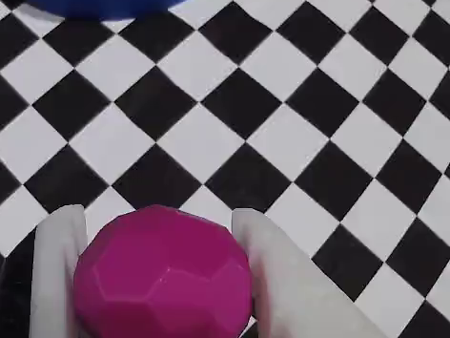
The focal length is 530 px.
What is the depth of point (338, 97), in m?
0.174
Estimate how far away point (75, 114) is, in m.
0.170
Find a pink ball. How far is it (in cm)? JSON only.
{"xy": [162, 280], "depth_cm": 8.2}
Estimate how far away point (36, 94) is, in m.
0.173
